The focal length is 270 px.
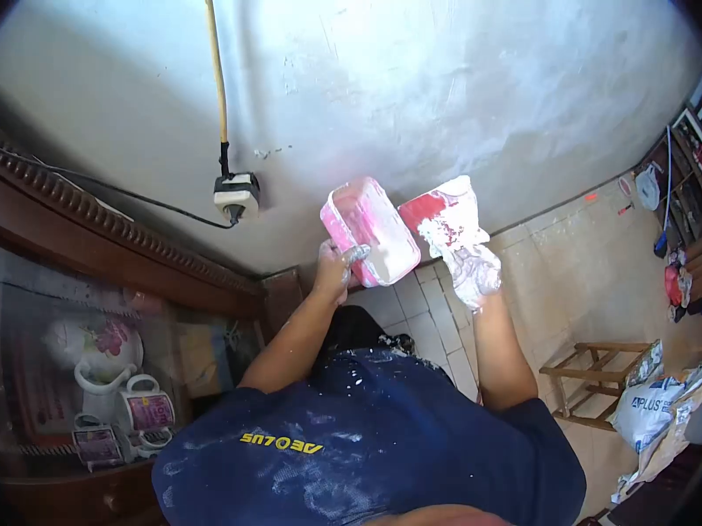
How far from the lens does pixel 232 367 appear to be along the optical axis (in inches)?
21.82

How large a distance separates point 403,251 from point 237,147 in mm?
353

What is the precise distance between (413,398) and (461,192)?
0.939 ft

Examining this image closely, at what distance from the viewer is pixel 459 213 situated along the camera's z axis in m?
0.380

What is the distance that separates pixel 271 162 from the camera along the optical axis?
0.425 metres

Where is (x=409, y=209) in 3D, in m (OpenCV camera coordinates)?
(0.093, -0.084, 0.419)

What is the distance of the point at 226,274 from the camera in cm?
60.2

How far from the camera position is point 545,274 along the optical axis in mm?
1304

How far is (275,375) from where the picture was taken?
0.372 meters

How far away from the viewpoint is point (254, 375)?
376mm

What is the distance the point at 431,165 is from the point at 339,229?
12.13 inches

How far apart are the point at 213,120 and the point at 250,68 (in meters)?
0.085

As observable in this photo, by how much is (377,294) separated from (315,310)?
0.989 metres

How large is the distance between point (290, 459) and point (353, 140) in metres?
0.473

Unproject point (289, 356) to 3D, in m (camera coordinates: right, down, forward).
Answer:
(-0.093, 0.144, 0.391)

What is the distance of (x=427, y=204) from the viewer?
0.398m

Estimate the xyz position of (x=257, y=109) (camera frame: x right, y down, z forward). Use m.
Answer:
(-0.130, -0.215, 0.318)

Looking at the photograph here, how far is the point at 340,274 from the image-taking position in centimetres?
41.8
